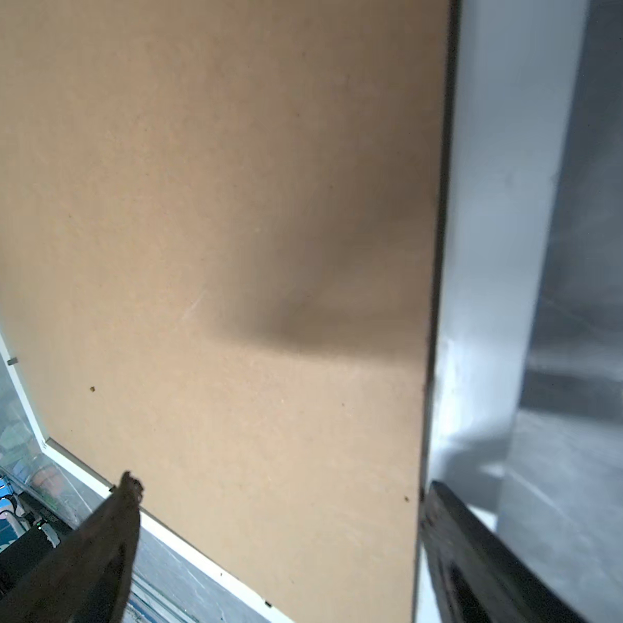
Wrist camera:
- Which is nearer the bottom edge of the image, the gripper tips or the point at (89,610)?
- The point at (89,610) is nearer the bottom of the image than the gripper tips.
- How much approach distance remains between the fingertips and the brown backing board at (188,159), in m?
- About 0.06 meters, forward only.
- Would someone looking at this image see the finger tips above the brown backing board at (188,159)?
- No.
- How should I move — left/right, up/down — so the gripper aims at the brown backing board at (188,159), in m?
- Jog 0.03 meters left and 0.08 meters up.
